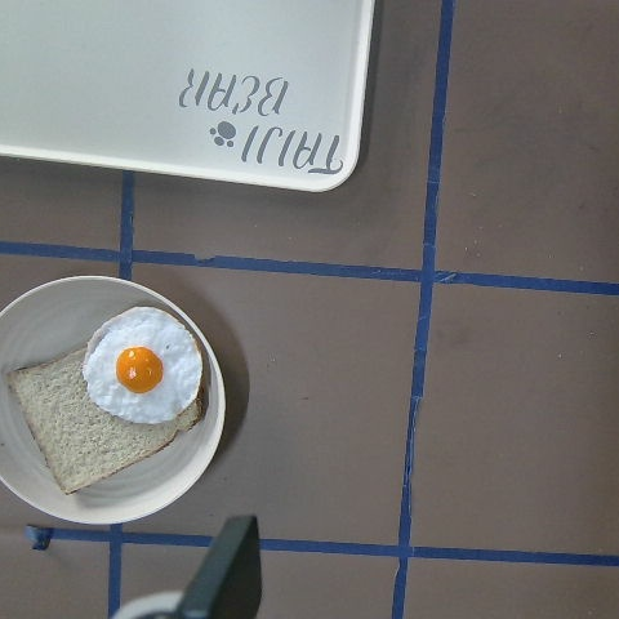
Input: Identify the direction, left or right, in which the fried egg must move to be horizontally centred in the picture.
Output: right
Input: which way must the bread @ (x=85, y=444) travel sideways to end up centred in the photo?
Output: right
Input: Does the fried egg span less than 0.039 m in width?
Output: No
